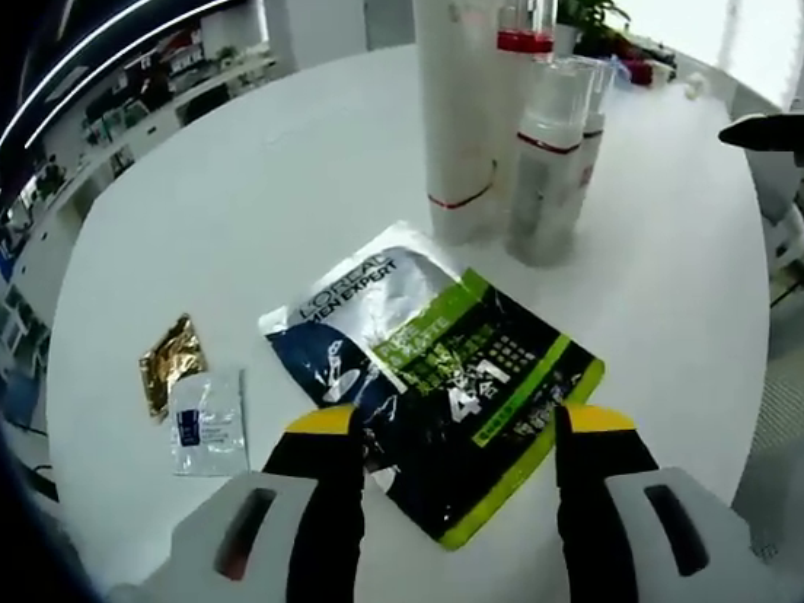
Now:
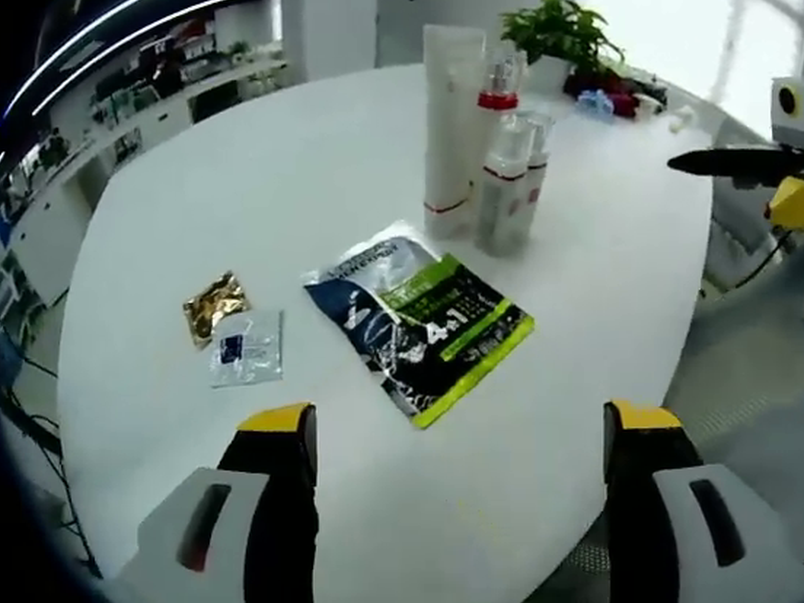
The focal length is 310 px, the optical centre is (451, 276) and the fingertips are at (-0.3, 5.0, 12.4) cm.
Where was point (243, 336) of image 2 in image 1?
[199, 410]
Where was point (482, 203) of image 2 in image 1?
[517, 190]
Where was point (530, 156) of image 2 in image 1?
[586, 118]
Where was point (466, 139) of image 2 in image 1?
[484, 95]
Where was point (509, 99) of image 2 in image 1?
[539, 40]
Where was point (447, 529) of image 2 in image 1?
out of view
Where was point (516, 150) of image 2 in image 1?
[568, 108]
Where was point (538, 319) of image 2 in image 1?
[607, 362]
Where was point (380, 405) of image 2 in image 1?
[389, 521]
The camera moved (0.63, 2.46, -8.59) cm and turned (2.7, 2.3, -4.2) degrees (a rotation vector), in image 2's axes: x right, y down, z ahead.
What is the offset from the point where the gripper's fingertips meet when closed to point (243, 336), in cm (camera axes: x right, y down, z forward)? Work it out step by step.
In image 1: (199, 410)
Lens distortion: too large to triangulate
Estimated depth ≈ 20.0 cm
Right of the camera ≈ -16.5 cm
Down from the camera ≈ 4.7 cm
Offset = (right, down, depth) - fingertips = (-16.5, 4.7, 20.0) - (-0.3, 5.0, 12.4) = (-16.2, -0.3, 7.6) cm
Between the fingers? no
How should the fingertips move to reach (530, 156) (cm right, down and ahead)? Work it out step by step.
In image 1: (586, 118)
Lens distortion: too large to triangulate
Estimated depth ≈ 22.7 cm
Right of the camera ≈ 6.3 cm
Down from the camera ≈ -9.5 cm
Offset = (right, down, depth) - fingertips = (6.3, -9.5, 22.7) - (-0.3, 5.0, 12.4) = (6.6, -14.5, 10.3) cm
Between the fingers? no
